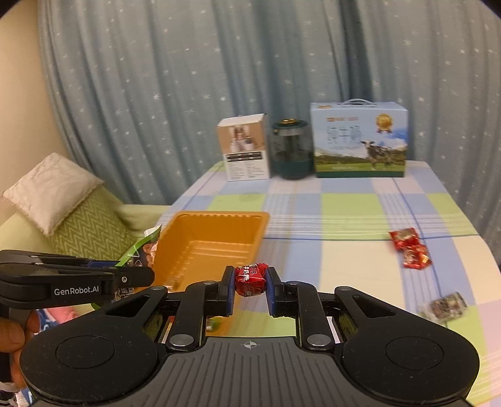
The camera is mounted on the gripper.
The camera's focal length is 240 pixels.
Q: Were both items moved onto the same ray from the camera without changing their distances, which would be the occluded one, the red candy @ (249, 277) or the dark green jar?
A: the dark green jar
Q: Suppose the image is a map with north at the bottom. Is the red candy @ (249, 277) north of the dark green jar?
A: yes
